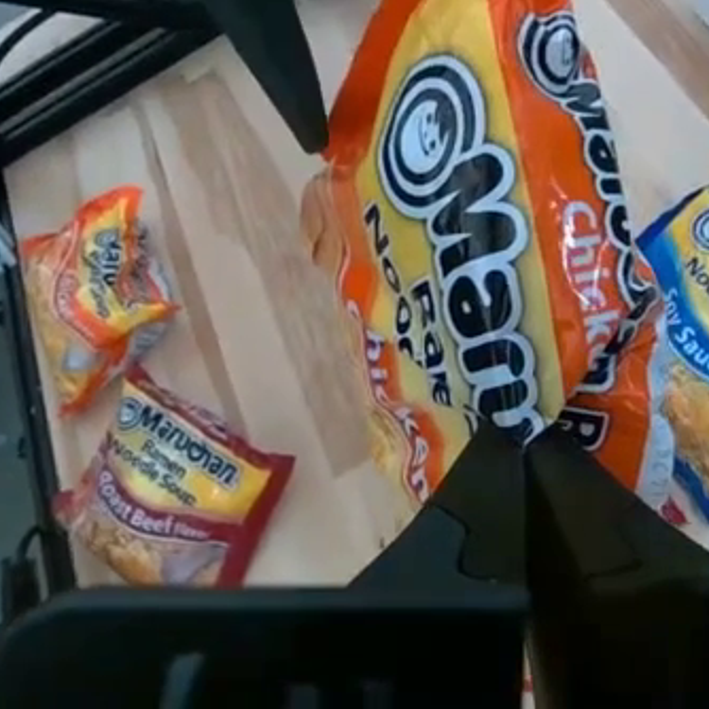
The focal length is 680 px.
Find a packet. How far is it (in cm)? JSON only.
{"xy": [168, 506], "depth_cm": 39.6}
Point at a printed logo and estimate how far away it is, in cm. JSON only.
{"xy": [446, 170], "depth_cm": 11.1}
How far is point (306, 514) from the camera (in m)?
0.412
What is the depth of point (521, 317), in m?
0.103
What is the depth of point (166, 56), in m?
0.588
